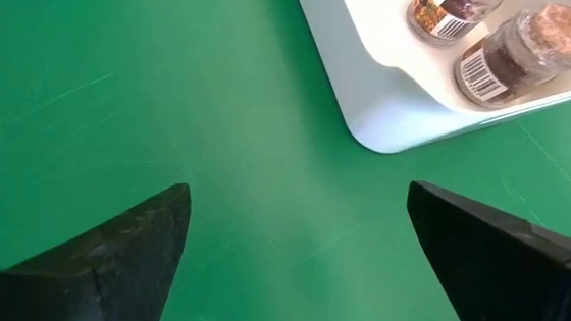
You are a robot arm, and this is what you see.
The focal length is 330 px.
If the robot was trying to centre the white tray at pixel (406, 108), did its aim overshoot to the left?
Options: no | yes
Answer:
yes
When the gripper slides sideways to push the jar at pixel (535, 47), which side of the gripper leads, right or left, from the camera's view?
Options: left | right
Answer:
right
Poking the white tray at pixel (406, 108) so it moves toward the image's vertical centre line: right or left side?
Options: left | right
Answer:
right
